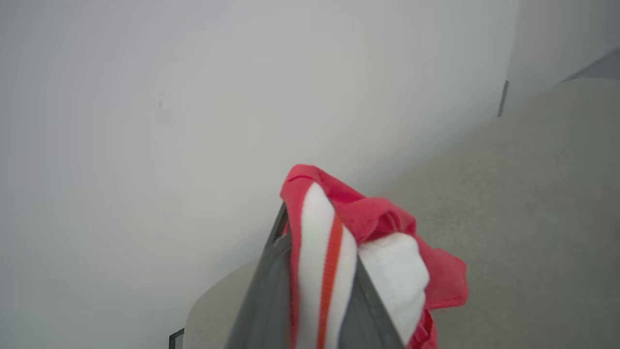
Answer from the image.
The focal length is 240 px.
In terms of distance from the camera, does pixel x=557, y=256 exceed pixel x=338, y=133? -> No.
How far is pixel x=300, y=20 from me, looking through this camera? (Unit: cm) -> 36.1
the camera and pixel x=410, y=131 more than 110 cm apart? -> No.
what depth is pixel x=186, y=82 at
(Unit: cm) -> 36.4
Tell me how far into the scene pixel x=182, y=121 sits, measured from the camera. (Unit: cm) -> 39.9
